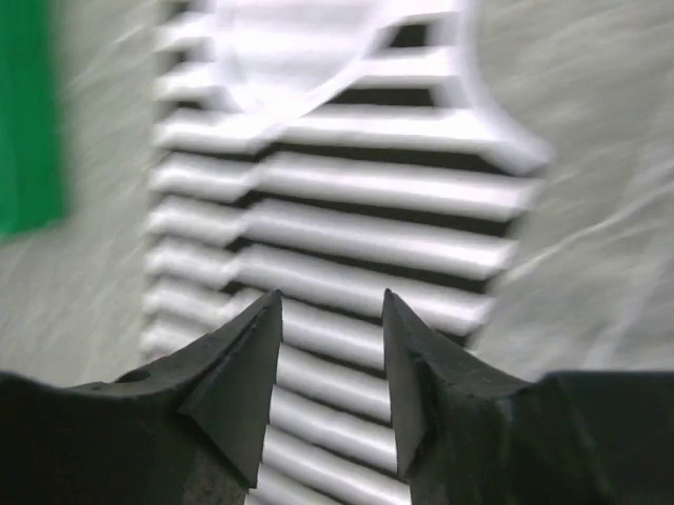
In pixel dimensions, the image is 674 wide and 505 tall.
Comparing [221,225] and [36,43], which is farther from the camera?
[36,43]

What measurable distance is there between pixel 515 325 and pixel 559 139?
114 mm

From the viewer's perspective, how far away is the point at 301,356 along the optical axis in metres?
0.328

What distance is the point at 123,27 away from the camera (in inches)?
14.77

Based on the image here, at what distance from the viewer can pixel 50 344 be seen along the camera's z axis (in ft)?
1.578

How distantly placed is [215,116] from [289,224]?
0.370 ft

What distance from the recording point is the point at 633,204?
0.732ft

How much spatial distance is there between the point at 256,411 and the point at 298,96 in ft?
0.826

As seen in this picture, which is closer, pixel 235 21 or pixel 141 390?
pixel 141 390

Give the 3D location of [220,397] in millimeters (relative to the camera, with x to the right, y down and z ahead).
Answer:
(-23, 27, 77)

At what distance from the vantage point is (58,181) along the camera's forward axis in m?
0.437

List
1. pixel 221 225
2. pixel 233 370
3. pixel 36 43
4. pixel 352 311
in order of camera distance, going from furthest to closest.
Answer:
pixel 36 43, pixel 221 225, pixel 352 311, pixel 233 370

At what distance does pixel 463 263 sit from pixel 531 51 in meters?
0.131

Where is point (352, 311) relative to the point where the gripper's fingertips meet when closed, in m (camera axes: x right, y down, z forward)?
(0.010, 0.027, 0.155)

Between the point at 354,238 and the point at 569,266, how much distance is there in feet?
0.452

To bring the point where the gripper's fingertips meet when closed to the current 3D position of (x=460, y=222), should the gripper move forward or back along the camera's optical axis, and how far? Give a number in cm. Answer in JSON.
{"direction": "forward", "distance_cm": 11.4}

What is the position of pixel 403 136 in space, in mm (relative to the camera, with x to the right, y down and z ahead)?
(39, -75, 273)

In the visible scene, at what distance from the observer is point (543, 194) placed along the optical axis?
9.52 inches

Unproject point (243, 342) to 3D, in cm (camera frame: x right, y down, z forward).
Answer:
(-2.4, 2.1, 9.6)

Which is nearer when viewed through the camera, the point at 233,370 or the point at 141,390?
the point at 141,390

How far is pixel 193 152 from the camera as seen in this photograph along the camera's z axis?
354 millimetres

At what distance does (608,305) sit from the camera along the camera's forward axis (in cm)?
23.3

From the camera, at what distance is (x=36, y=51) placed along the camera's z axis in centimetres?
41.3

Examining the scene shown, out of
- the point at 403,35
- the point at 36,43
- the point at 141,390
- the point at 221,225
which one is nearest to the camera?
the point at 141,390

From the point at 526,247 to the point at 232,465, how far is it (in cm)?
21.6

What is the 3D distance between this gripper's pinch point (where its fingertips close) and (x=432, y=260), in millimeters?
140

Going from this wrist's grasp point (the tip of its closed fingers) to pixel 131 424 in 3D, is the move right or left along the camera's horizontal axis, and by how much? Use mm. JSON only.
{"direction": "left", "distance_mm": 20}
